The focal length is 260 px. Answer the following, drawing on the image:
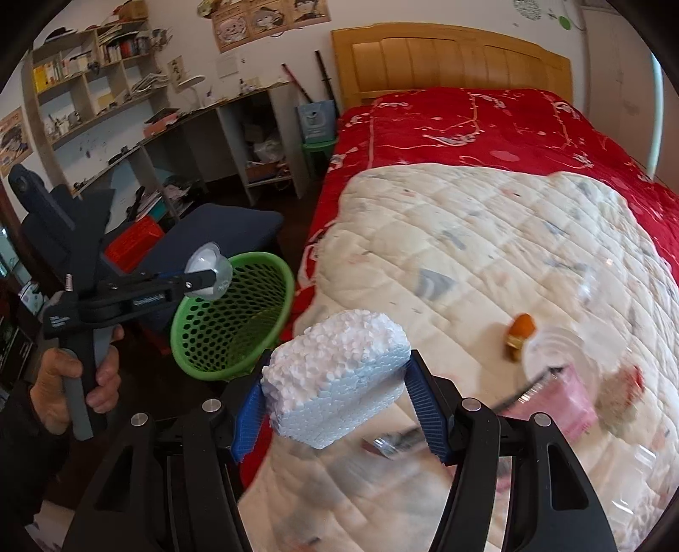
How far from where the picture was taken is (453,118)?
0.89 meters

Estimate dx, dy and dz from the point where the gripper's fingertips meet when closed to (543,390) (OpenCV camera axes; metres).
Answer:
(0.148, 0.037, 0.007)

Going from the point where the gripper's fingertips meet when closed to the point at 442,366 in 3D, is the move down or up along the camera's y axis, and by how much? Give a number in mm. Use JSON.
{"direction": "down", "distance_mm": 30}

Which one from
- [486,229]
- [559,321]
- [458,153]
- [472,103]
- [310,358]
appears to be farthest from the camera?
[472,103]

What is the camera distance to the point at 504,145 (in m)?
0.63

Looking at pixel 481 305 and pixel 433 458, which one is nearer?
pixel 433 458

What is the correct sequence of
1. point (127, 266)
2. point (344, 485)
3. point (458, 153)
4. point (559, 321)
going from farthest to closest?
point (127, 266)
point (458, 153)
point (559, 321)
point (344, 485)

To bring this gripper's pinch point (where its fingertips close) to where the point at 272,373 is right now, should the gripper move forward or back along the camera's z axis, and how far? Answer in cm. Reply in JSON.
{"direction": "back", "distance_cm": 3.7}

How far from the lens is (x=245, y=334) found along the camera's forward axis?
0.63m

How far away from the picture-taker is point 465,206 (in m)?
0.38

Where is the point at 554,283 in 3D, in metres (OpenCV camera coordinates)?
(0.280, -0.008, 0.254)

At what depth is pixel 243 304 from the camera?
0.59 meters

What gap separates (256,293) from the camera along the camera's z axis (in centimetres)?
58.4

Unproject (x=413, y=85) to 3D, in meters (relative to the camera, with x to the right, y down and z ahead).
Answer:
(0.473, -1.291, 1.232)

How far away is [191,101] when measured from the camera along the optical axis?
1.44 metres

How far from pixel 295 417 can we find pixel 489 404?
173 mm

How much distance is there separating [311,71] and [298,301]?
177.9 centimetres

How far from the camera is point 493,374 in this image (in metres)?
0.20

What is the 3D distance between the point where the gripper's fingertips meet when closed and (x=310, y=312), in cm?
17.6

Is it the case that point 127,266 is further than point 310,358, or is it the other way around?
point 127,266

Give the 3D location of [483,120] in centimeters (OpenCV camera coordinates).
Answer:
(67.4, -78.3, 88.6)

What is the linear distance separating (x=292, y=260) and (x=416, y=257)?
0.96 metres

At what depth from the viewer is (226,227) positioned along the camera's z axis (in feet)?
2.14

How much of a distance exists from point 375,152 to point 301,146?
3.837 ft

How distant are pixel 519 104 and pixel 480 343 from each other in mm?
1610

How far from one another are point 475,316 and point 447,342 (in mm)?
49

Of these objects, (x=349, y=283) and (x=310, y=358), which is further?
(x=349, y=283)
